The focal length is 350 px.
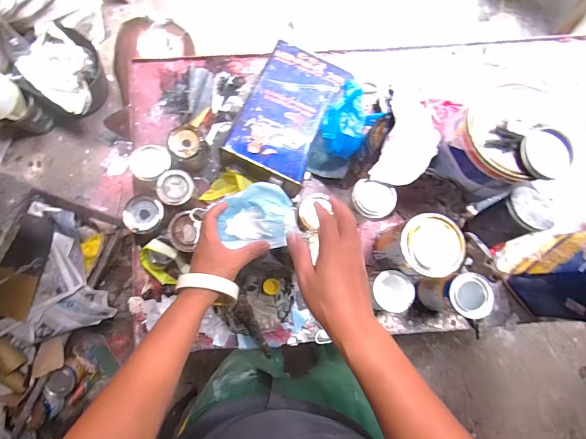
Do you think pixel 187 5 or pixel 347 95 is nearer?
pixel 347 95

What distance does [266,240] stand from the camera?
0.518 metres

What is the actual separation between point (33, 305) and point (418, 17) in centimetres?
194.7

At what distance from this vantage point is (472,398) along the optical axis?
4.734ft

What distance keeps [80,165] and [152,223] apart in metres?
1.001

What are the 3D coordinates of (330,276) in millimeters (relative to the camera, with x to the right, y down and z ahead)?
(40, 64, 394)

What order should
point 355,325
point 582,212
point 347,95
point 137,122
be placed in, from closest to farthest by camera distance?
1. point 355,325
2. point 347,95
3. point 137,122
4. point 582,212

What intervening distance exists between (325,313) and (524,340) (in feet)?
4.833

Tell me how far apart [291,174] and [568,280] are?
0.488m

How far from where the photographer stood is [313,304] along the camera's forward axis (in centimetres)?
39.2

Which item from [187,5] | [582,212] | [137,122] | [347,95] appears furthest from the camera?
[187,5]

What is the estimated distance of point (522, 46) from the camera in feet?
2.713

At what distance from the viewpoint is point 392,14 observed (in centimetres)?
166.3

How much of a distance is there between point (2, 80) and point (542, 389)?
2.344 m

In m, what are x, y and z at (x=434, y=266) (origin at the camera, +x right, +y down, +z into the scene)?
(0.228, 0.077, 0.592)

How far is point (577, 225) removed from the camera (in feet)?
2.590

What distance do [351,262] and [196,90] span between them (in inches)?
19.21

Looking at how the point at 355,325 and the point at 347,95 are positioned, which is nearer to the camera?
the point at 355,325

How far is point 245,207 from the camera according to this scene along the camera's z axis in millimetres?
553

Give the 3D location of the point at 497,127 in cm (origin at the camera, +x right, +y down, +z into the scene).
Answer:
(30.9, -14.1, 56.5)

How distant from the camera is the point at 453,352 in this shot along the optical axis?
4.758ft

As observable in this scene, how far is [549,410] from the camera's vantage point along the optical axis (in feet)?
4.825

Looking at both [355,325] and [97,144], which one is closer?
[355,325]
